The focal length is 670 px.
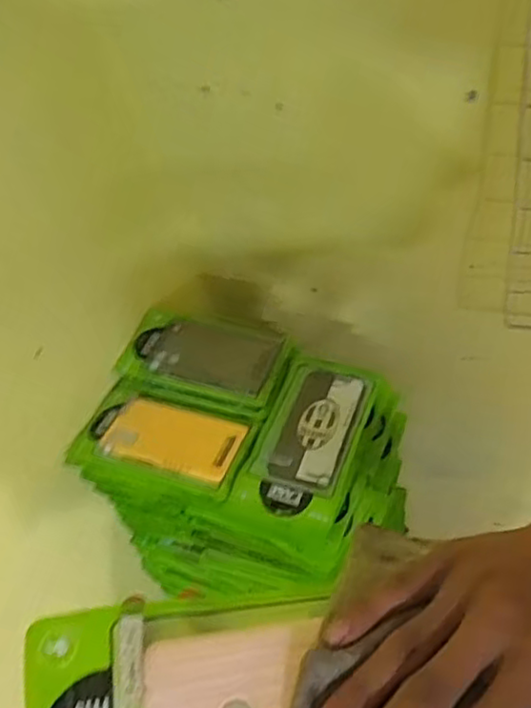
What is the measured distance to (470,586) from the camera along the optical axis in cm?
30.3

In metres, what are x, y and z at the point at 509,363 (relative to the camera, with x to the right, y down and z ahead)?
(0.355, 0.014, 0.948)

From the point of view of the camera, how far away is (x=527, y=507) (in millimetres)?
1216

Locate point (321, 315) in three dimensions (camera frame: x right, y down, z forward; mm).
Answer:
(86, -58, 1009)

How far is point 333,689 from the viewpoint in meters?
0.290

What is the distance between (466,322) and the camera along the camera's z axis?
91.5 centimetres

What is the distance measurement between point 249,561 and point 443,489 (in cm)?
48.8

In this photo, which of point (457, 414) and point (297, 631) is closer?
point (297, 631)

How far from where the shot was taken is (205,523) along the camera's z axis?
85.0cm

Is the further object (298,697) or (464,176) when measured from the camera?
(464,176)

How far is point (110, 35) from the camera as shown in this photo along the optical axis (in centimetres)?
75.7

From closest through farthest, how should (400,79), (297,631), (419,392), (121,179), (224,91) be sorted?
1. (297,631)
2. (400,79)
3. (224,91)
4. (121,179)
5. (419,392)

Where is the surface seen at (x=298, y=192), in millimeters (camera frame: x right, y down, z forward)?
(43, -208, 849)

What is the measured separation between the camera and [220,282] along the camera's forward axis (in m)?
1.010

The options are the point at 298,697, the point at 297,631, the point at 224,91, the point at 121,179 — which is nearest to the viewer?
the point at 298,697

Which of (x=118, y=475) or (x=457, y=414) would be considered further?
(x=457, y=414)

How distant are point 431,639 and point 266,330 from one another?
0.822 metres

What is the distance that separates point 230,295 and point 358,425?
36.4 cm

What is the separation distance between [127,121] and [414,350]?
50.9 centimetres

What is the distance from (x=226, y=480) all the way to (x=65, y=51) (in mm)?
524

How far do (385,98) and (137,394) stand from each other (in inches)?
18.04

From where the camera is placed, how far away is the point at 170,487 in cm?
78.2

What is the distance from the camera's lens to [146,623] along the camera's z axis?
316 millimetres
